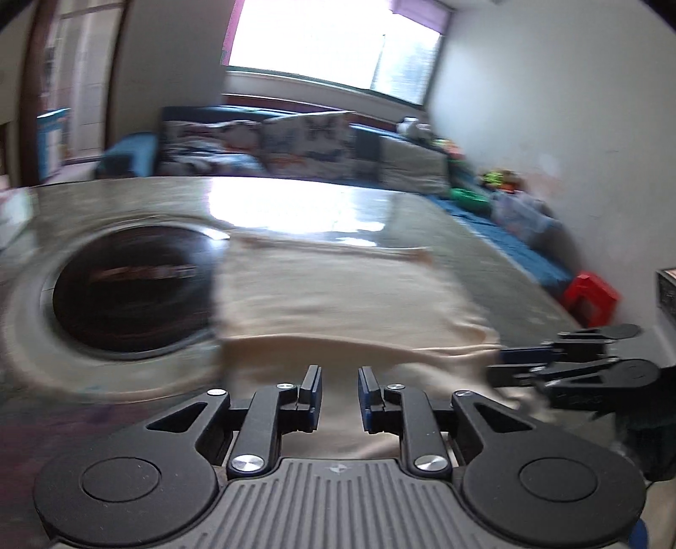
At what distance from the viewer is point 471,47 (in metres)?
2.052

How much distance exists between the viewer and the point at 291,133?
175.2 cm

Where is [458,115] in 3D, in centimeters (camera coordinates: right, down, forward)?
(111.2, -171.6, 241.6)

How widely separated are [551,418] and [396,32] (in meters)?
3.352

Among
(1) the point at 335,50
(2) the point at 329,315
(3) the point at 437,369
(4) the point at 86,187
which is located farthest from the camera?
(1) the point at 335,50

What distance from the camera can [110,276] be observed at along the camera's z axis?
0.260m

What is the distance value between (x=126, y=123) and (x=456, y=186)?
250.8cm

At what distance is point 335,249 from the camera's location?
1.325ft

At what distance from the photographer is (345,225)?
1.572ft

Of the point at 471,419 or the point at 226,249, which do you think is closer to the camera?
the point at 471,419

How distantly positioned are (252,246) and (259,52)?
8.821 ft

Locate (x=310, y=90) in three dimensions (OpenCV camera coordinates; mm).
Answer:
(-256, -1810, 2287)

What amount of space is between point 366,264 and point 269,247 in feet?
0.392

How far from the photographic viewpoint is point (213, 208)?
0.430 meters

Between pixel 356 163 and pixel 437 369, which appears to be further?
pixel 356 163

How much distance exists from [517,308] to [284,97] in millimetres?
2628

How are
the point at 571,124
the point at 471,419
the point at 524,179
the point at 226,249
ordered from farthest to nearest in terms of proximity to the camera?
1. the point at 524,179
2. the point at 571,124
3. the point at 226,249
4. the point at 471,419

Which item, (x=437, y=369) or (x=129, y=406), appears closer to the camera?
(x=129, y=406)

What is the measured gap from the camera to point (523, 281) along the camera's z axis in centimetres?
49.0

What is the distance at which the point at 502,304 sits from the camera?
0.400 m

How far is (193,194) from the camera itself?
457 mm

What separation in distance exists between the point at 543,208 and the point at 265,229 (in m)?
2.028

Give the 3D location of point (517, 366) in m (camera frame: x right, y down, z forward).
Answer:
(0.154, 0.059, 0.235)
